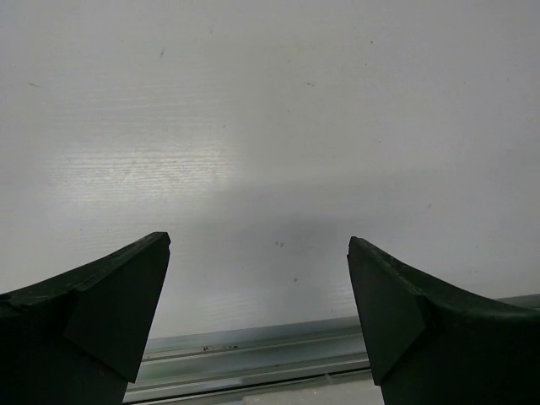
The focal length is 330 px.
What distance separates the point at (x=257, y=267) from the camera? That's 32.8 cm.
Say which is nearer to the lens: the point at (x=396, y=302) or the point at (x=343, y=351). Looks like the point at (x=396, y=302).
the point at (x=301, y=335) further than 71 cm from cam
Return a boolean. false
